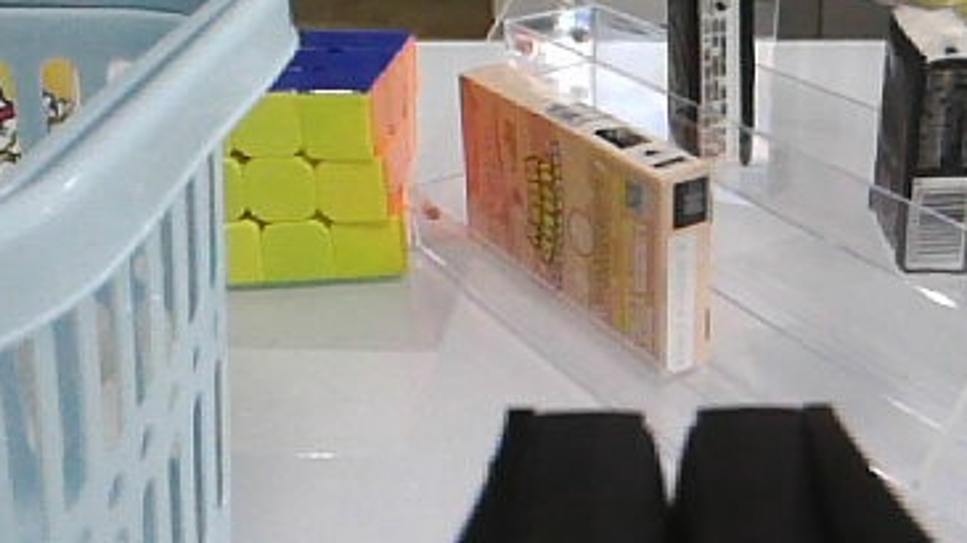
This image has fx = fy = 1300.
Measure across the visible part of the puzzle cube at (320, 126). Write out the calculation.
Physical size: about 11.7 cm
Opposite edges: (320, 30), (320, 279)
Apparent size = 279 - 30 = 249 px
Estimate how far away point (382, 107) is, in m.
0.563
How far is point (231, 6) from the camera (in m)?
0.315
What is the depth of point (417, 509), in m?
0.434
